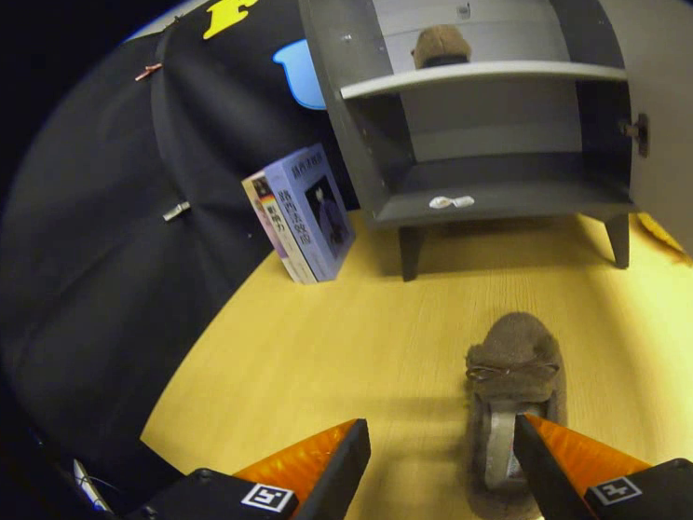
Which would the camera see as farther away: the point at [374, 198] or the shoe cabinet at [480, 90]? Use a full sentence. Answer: Given the point at [374, 198] and the shoe cabinet at [480, 90], the farther one from the lens is the shoe cabinet at [480, 90].
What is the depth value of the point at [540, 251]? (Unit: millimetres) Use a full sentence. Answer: Along the camera's viewing axis, the point at [540, 251] is 376 millimetres out.
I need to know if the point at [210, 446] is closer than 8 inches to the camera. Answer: no
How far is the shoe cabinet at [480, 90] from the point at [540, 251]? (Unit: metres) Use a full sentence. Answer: Going straight from the shoe cabinet at [480, 90] to the point at [540, 251] covers 0.344 metres.
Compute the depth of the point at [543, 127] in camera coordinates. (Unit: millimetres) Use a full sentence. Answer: The distance from the camera to the point at [543, 127] is 418 millimetres.
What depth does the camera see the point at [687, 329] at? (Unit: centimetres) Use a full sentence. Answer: Relative to the camera, the point at [687, 329] sits at a depth of 16.6 centimetres.
